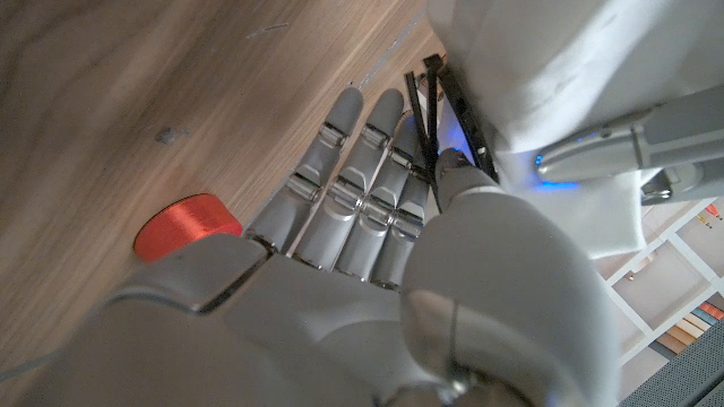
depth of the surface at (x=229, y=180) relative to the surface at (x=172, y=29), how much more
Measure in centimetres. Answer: Roughly 14.2 cm
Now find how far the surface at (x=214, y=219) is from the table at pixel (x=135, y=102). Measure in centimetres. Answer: Roughly 12.6 cm
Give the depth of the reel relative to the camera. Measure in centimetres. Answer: Roughly 24.0 cm
